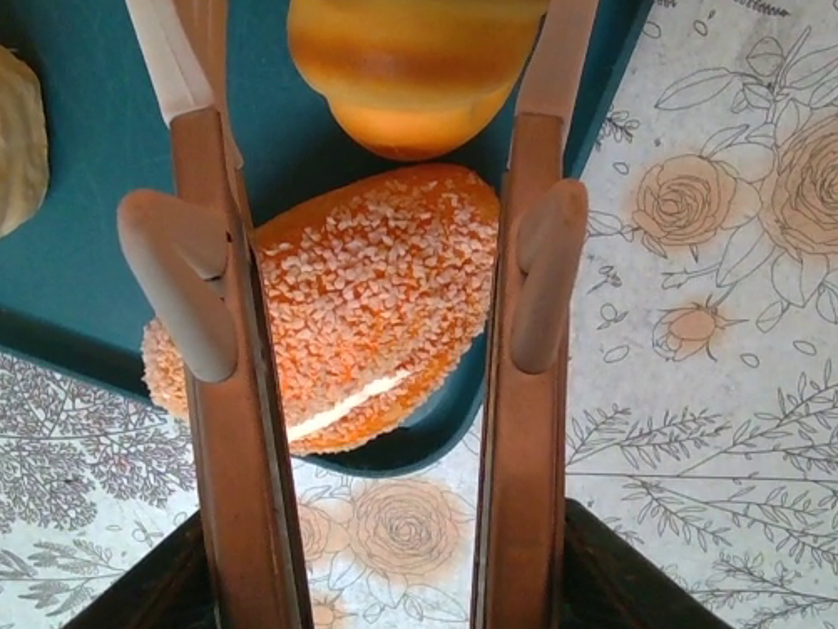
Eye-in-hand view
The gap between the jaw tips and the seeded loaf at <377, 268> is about 7 cm.
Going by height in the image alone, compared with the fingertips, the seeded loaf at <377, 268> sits higher.
